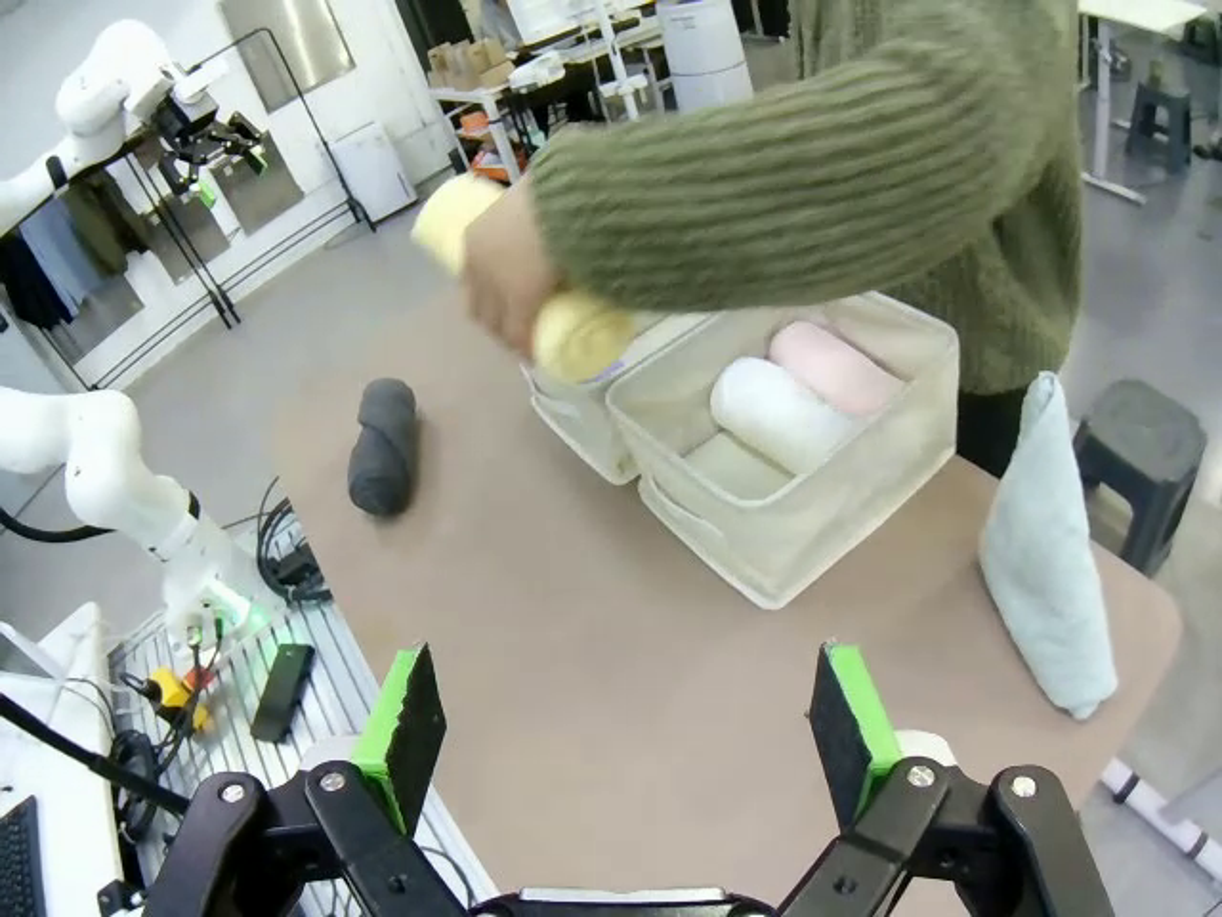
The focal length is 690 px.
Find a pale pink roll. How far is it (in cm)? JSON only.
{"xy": [804, 348], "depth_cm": 71.2}
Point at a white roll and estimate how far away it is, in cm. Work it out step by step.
Pixel: (757, 402)
Opposite edges: (755, 448), (799, 383)
Apparent size = √((799 − 755)² + (448 − 383)²) = 78 px
True size ≈ 8.0 cm
Distance from the camera = focal length × true size / apparent size = 690 × 8.0 / 78 = 70.8 cm
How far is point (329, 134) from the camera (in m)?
3.785
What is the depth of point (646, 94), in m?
3.252
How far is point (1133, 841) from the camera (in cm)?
97.6
